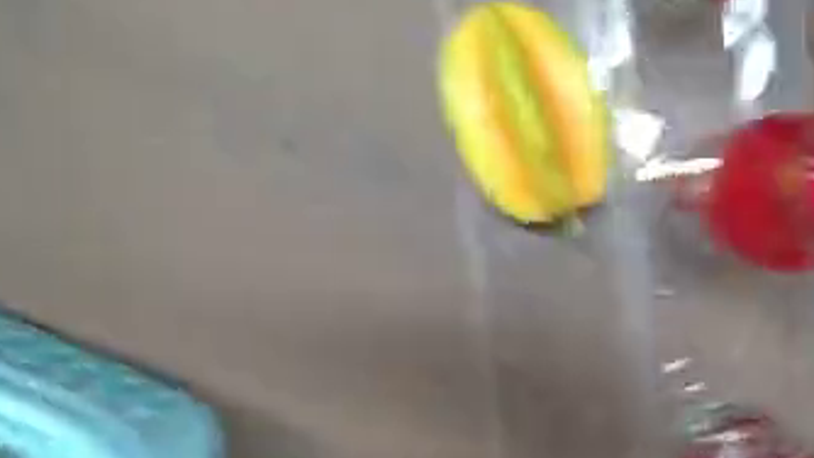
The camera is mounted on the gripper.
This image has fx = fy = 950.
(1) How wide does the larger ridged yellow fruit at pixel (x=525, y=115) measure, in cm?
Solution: Something like 6.6 cm.
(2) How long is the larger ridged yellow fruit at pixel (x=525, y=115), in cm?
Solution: Looks like 10.3 cm.
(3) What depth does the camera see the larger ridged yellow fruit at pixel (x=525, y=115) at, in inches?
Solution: Depth: 16.1 in.
